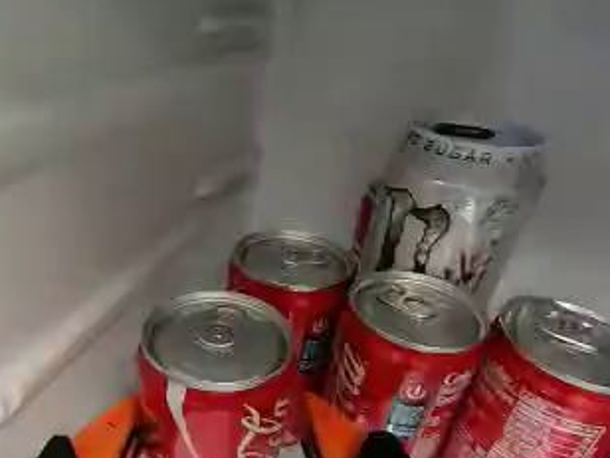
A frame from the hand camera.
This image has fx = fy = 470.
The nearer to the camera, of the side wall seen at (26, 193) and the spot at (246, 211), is the side wall seen at (26, 193).
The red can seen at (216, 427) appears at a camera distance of 142 mm.
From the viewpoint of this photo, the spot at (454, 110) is 330 mm away.
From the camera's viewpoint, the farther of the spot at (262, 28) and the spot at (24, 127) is the spot at (262, 28).
